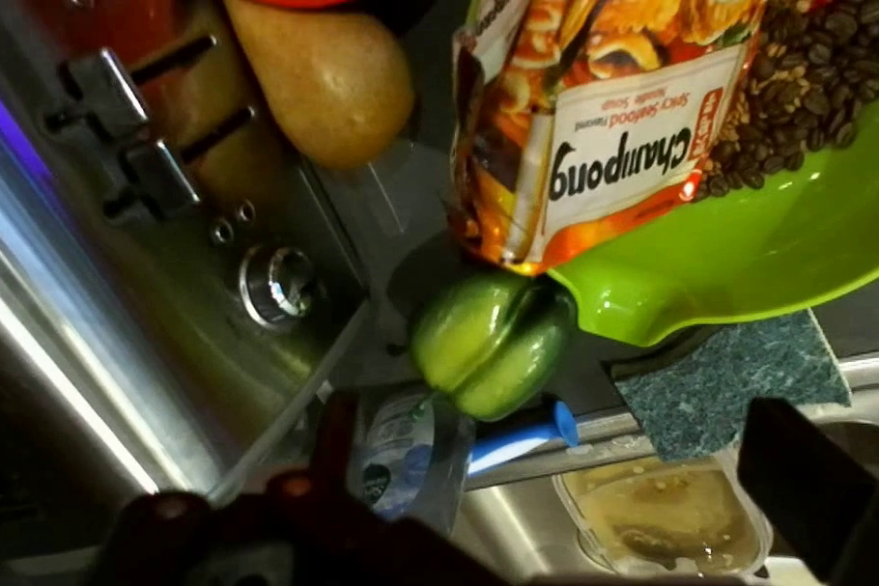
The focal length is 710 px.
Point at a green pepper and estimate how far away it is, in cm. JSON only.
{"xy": [495, 326], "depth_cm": 35.2}
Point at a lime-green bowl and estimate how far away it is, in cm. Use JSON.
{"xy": [752, 254], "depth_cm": 31.7}
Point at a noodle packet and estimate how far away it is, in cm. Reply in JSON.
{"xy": [593, 78], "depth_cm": 22.3}
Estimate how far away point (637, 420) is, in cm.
43.4
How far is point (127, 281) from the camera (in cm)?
26.4
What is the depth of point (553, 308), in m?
0.351
